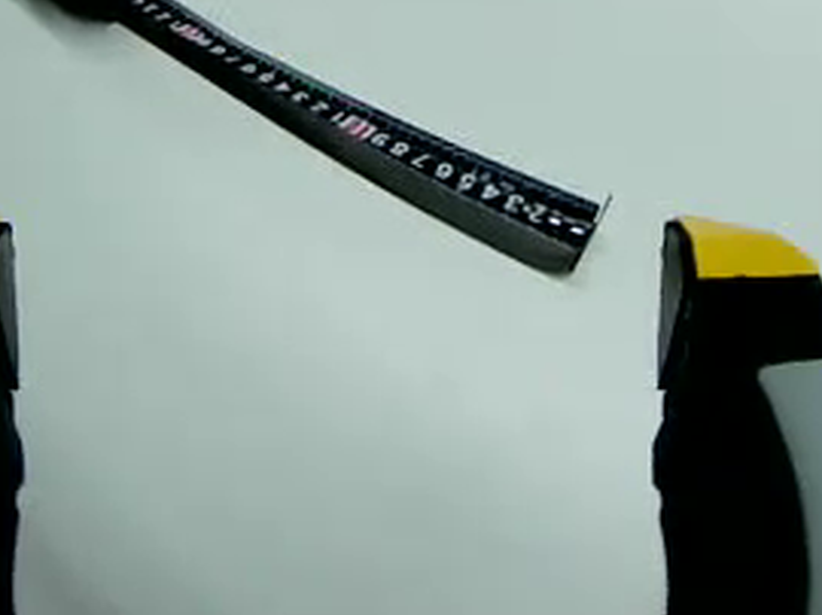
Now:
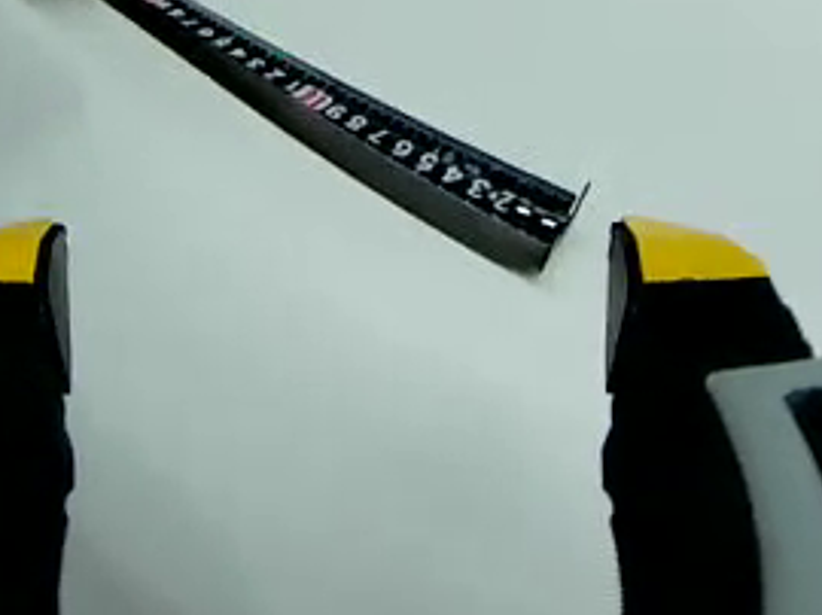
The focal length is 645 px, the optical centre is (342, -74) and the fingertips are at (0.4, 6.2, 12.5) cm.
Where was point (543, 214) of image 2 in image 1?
[572, 223]
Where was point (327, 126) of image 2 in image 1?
[371, 152]
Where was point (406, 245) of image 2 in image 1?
[443, 255]
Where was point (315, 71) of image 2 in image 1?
[356, 103]
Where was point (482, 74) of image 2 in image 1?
[505, 98]
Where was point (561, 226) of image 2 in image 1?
[588, 233]
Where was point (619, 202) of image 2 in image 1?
[634, 210]
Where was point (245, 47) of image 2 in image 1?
[288, 81]
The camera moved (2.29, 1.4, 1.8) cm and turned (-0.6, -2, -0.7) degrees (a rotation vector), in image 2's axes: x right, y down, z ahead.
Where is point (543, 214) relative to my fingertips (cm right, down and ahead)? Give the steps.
In image 1: (572, 223)
Lens distortion: too large to triangulate
Depth by eye ≈ 17.9 cm
Right of the camera ≈ 6.2 cm
Down from the camera ≈ 8.9 cm
From the fingertips = (right, down, depth) − fingertips = (6.2, 8.9, 17.9) − (0.4, 6.2, 12.5) = (5.8, 2.7, 5.4) cm
Is that point where the fingertips would close? no
